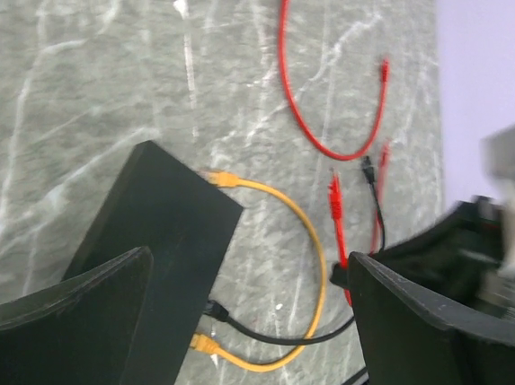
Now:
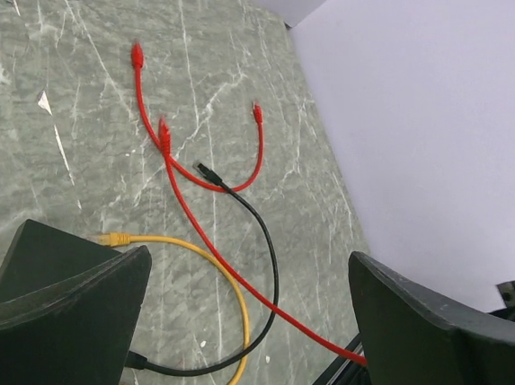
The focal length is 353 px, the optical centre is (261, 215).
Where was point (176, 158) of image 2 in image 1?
[294, 100]
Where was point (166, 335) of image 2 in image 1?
[248, 290]
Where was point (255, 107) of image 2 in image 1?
[381, 58]
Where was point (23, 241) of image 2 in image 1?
[142, 165]
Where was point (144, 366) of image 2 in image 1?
[225, 320]
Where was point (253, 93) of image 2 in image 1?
[382, 41]
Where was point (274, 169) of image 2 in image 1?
[382, 134]
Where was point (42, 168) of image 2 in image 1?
[167, 82]
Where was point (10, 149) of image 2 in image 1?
[140, 53]
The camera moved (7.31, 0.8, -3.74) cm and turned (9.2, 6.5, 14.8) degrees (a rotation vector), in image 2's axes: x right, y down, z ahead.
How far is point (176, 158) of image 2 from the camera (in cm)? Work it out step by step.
Same point in image 1: (294, 100)
Lens distortion: small
Without the rotation = (294, 100) rotated by (-9.2, -6.5, -14.8) degrees = (232, 160)
Disparity in x = 232 - 176 = 56 px
Pixels from centre = 232 - 261 = -29 px
Depth = (focal length * move right - pixels from centre * move ahead) / disparity = (353 * 7.31 - (-29) * (-3.74)) / 56 = (2580.43 - 108.46) / 56 = 2471.97 / 56 = 44.1 cm
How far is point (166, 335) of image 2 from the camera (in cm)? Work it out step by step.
Same point in image 1: (248, 290)
Lens distortion: small
Without the rotation = (248, 290) rotated by (-9.2, -6.5, -14.8) degrees = (235, 358)
Disparity in x = 235 - 166 = 69 px
Pixels from centre = 235 - 261 = -26 px
Depth = (focal length * move right - pixels from centre * move ahead) / disparity = (353 * 7.31 - (-26) * (-3.74)) / 69 = (2580.43 - 97.24) / 69 = 2483.19 / 69 = 36.0 cm
